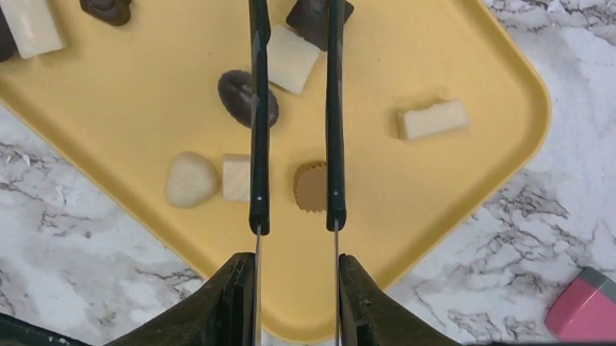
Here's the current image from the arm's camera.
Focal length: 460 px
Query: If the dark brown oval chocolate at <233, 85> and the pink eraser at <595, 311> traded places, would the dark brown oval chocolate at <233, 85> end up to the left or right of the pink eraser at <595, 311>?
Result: Right.
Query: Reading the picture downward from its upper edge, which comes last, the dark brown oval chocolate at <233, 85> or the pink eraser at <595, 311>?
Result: The pink eraser.
